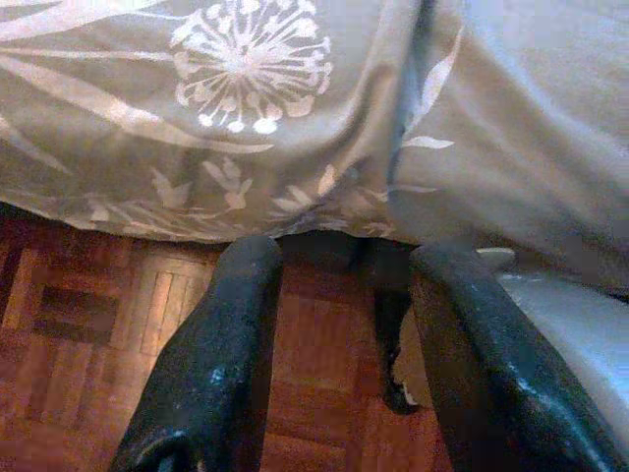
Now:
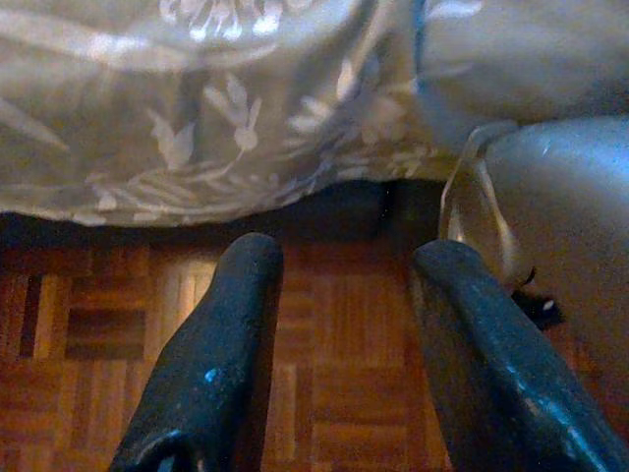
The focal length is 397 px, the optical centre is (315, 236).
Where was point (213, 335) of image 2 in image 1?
on the gripper
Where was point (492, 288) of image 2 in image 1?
on the gripper
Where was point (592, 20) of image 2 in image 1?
[536, 178]
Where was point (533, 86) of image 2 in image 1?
[486, 212]
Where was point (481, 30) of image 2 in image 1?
[446, 166]
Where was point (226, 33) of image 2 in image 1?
[230, 125]
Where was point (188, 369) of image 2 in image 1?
on the gripper
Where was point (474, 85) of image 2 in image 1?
[437, 201]
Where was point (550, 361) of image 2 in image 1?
on the gripper
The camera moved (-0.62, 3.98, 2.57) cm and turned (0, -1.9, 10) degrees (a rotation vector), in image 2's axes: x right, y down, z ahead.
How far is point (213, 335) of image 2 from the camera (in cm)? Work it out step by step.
Match in image 1: it moves with the camera, so can't triangulate
Estimated depth: about 6.1 cm
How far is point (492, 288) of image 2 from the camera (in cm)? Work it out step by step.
Match in image 1: it moves with the camera, so can't triangulate
Estimated depth: about 7.3 cm
